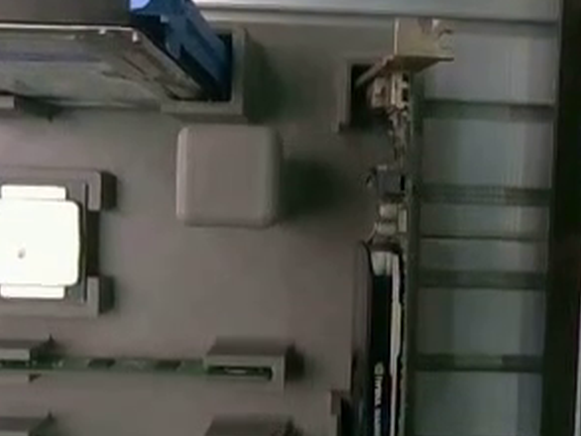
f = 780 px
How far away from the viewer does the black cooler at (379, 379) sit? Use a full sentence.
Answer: The photo places the black cooler at (379, 379) at a depth of 0.286m.
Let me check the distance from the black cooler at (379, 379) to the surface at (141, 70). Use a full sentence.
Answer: Between the black cooler at (379, 379) and the surface at (141, 70), the distance is 0.138m.
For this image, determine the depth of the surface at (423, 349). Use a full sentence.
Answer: From where the picture was taken, the surface at (423, 349) is about 0.366m away.
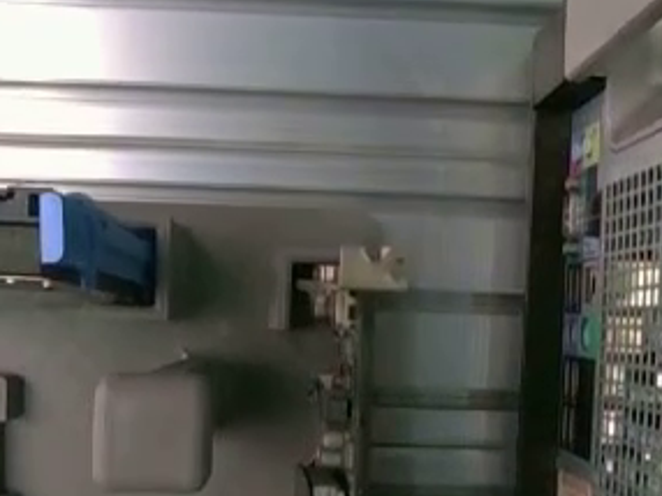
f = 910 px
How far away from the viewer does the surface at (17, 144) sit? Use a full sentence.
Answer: The photo places the surface at (17, 144) at a depth of 0.375m.
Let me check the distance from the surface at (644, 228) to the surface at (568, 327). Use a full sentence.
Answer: Between the surface at (644, 228) and the surface at (568, 327), the distance is 0.076m.
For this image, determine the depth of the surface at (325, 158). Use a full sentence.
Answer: From where the picture was taken, the surface at (325, 158) is about 0.380m away.
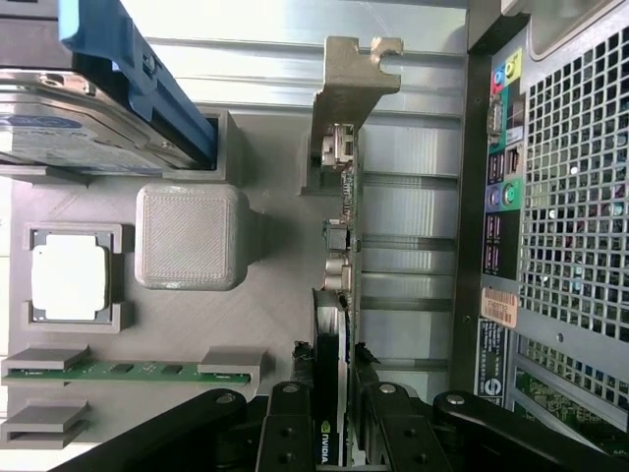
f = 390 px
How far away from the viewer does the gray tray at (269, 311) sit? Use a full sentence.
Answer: The photo places the gray tray at (269, 311) at a depth of 0.246m.
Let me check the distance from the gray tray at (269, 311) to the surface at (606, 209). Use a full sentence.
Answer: Between the gray tray at (269, 311) and the surface at (606, 209), the distance is 0.181m.
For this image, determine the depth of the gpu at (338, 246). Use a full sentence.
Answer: From where the picture was taken, the gpu at (338, 246) is about 0.155m away.
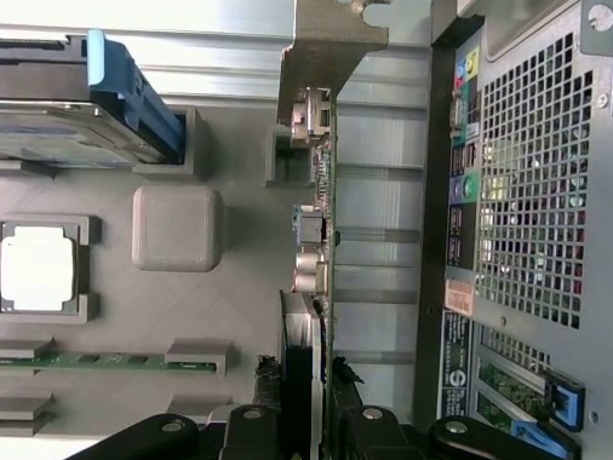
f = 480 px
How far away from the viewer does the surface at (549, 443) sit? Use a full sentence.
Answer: The photo places the surface at (549, 443) at a depth of 0.179m.
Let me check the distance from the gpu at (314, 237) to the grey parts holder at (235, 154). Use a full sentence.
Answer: Between the gpu at (314, 237) and the grey parts holder at (235, 154), the distance is 0.158m.
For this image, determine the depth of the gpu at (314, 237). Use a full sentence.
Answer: From where the picture was taken, the gpu at (314, 237) is about 0.156m away.
